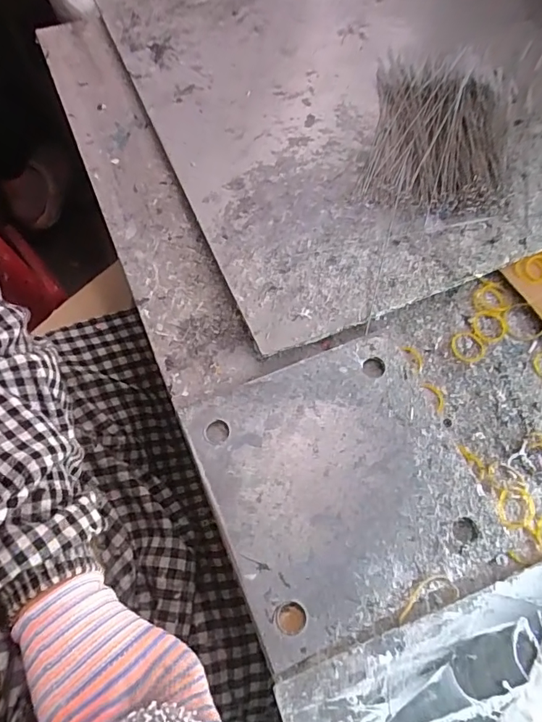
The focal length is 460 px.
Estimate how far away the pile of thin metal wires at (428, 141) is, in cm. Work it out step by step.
Edges: (446, 57), (446, 213)
Actual size: about 15.7 cm
Size in pixels = 213 - 57 = 156 px
Distance = focal length * actual size / size in pixels = 460 * 15.7 / 156 = 46.3 cm
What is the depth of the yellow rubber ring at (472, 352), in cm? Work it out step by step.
Edges: (450, 347), (486, 347)
Actual size: about 3.2 cm
Size in pixels = 486 - 450 = 36 px
Distance = focal length * actual size / size in pixels = 460 * 3.2 / 36 = 40.9 cm
